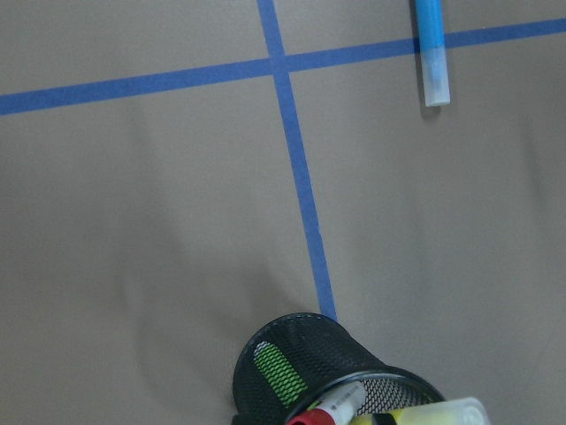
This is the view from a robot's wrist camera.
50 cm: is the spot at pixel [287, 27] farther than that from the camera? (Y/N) N.
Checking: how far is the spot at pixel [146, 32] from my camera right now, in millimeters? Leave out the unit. 226
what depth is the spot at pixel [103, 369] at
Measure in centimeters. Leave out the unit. 22.6
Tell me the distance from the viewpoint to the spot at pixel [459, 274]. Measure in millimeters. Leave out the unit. 282
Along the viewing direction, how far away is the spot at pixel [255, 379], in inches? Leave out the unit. 8.6
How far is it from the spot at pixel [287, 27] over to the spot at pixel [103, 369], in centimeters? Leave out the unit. 22.4
